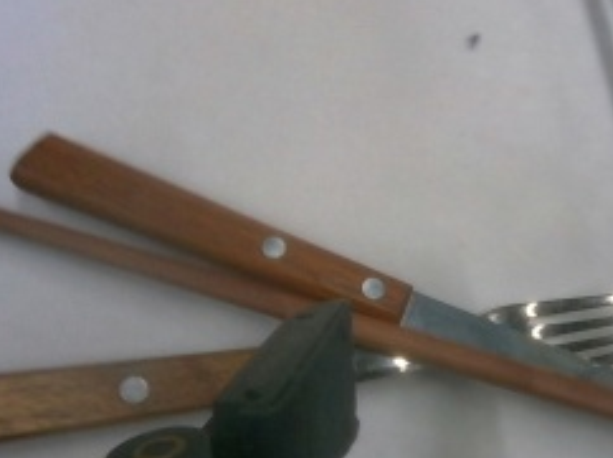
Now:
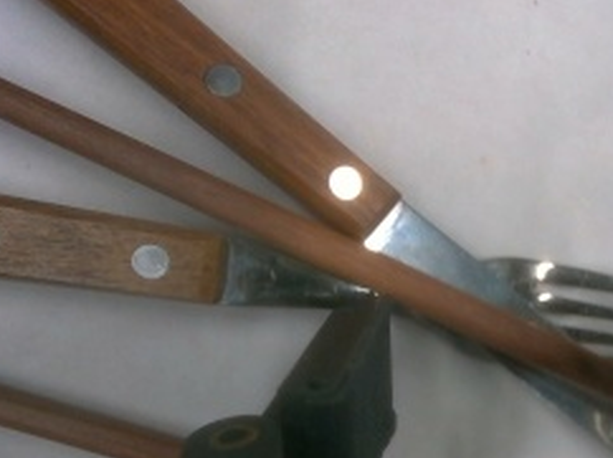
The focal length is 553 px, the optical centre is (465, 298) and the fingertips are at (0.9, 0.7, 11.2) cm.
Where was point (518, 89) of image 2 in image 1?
[469, 192]
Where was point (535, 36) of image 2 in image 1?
[469, 155]
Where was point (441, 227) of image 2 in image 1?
[447, 300]
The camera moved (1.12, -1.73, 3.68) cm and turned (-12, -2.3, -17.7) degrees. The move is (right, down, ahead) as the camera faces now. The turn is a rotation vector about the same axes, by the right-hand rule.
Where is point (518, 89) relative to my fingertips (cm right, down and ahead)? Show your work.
In image 1: (469, 192)
Lens distortion: small
Without the rotation = (469, 192) rotated by (12, 2.3, 17.7) degrees = (545, 77)
Disparity in x = 545 - 518 = 27 px
Pixels from centre = 545 - 465 = 80 px
Depth = (focal length * move right - pixels from centre * move ahead) / disparity = (553 * 1.12 - 80 * 3.68) / 27 = (619.36 - 294.4) / 27 = 324.96 / 27 = 12.0 cm
Right of the camera = (x - centre x) * depth / focal length = (518 - 465) * 12.0 / 553 = 1.2 cm
Down from the camera = (y - centre y) * depth / focal length = (89 - 298) * 12.0 / 553 = -4.5 cm
From the fingertips = (right, down, depth) - fingertips = (1.2, -4.5, 12.0) - (0.9, 0.7, 11.2) = (0.3, -5.2, 0.8) cm
If I closed now, would that point be between the fingertips? no
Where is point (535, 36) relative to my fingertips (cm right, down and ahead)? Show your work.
In image 1: (469, 155)
Lens distortion: small
Without the rotation = (469, 155) rotated by (12, 2.3, 17.7) degrees = (558, 36)
Disparity in x = 558 - 535 = 23 px
Pixels from centre = 558 - 465 = 93 px
Depth = (focal length * move right - pixels from centre * move ahead) / disparity = (553 * 1.12 - 93 * 3.68) / 23 = (619.36 - 342.24) / 23 = 277.12 / 23 = 12.0 cm
Right of the camera = (x - centre x) * depth / focal length = (535 - 465) * 12.0 / 553 = 1.5 cm
Down from the camera = (y - centre y) * depth / focal length = (36 - 298) * 12.0 / 553 = -5.7 cm
From the fingertips = (right, down, depth) - fingertips = (1.5, -5.7, 12.0) - (0.9, 0.7, 11.2) = (0.6, -6.4, 0.8) cm
If I closed now, would that point be between the fingertips? no
